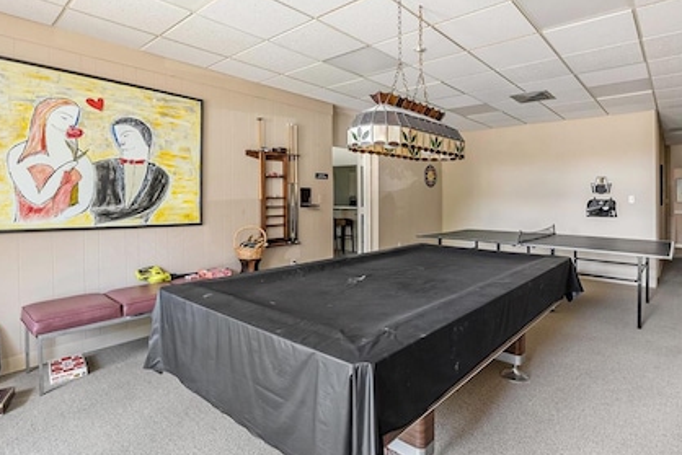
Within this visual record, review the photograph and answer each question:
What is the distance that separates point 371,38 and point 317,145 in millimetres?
2312

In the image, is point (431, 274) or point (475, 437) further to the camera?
point (431, 274)

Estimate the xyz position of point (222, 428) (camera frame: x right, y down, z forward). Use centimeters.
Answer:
(-68, 117, 242)

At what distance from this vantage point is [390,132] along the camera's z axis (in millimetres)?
2460

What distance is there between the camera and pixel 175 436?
237 centimetres

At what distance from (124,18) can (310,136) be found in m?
2.63

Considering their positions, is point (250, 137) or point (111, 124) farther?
point (250, 137)

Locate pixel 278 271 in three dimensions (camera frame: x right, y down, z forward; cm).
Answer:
(-43, 30, 285)

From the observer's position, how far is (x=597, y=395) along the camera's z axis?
8.43ft

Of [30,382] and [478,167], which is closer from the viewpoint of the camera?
[30,382]

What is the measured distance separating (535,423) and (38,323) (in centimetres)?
336

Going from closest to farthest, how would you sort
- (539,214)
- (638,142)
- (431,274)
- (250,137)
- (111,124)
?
1. (431,274)
2. (111,124)
3. (250,137)
4. (638,142)
5. (539,214)

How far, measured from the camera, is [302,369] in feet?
4.86

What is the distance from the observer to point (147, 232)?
3.93 m

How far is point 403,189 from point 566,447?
5.31 metres

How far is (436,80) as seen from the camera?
436cm

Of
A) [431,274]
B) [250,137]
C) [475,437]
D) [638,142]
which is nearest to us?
[475,437]

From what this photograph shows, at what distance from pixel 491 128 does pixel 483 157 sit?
0.59 metres

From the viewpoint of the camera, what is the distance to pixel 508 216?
7036 mm

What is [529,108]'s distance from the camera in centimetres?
547

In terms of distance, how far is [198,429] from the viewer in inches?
95.4

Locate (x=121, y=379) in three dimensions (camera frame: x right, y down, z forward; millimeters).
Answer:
(-1617, 1115, 3115)

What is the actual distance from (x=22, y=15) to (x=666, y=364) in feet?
18.9
